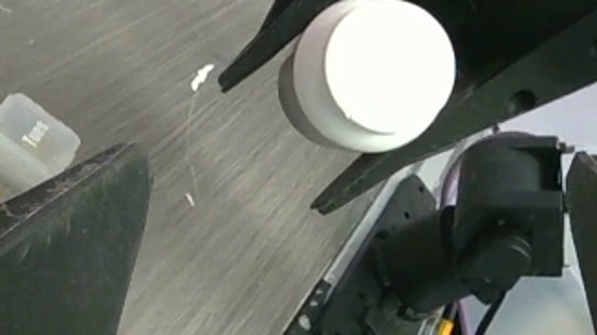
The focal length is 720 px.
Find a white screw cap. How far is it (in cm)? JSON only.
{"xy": [369, 77], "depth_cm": 21.3}
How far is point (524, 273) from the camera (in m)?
0.433
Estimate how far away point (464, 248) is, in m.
0.444
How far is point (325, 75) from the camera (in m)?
0.211
